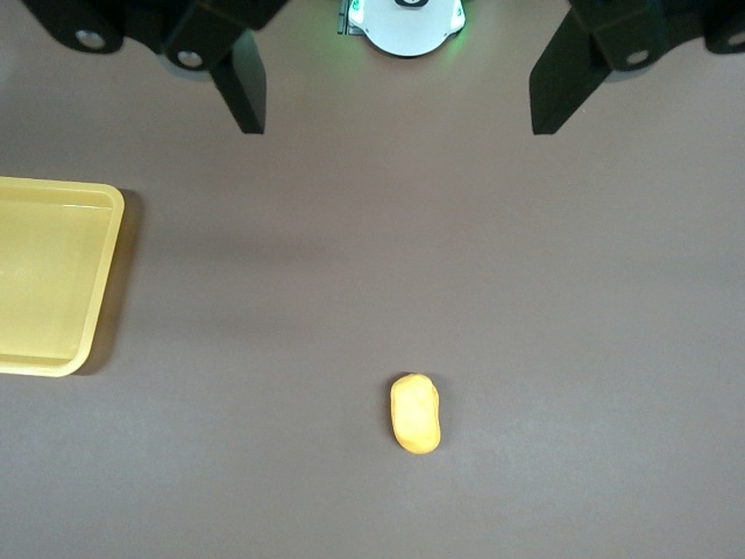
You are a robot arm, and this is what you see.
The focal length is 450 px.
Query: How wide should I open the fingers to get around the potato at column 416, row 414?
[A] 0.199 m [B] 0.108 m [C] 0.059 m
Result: C
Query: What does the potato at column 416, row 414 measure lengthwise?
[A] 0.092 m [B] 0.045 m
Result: A
